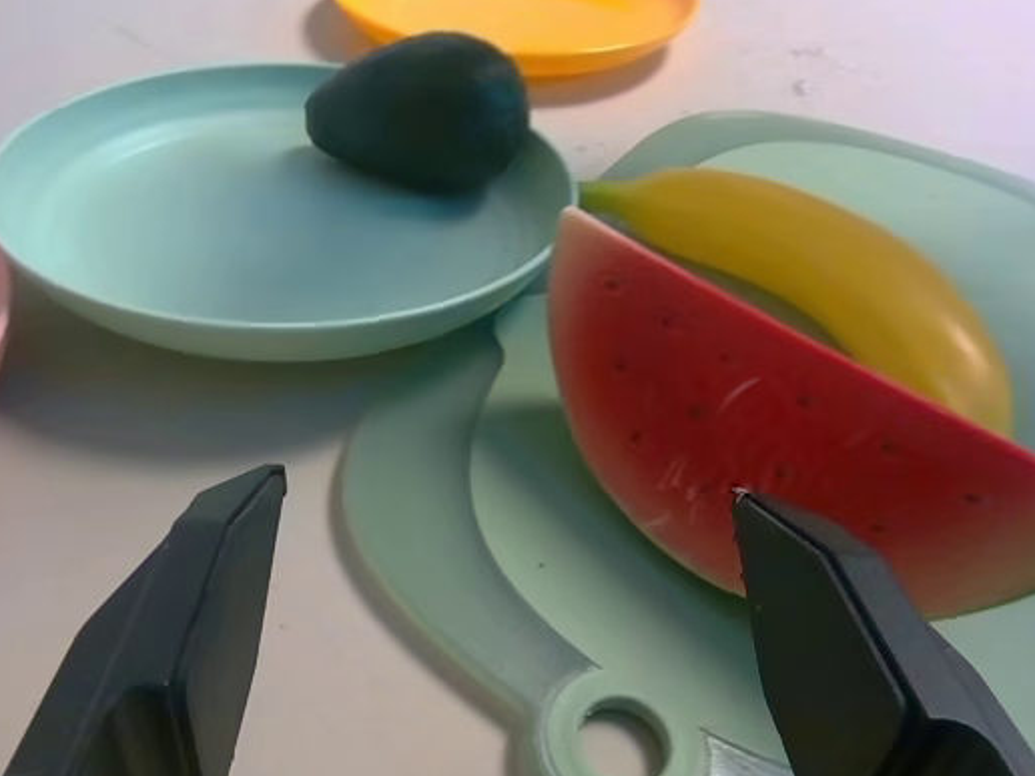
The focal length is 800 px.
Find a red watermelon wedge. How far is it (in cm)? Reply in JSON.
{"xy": [699, 400], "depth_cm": 16.4}
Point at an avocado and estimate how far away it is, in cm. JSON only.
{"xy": [428, 115], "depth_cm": 27.2}
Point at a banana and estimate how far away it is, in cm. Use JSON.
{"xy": [891, 309], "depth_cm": 22.3}
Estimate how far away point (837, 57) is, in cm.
40.5
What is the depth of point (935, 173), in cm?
32.1
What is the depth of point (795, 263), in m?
0.247
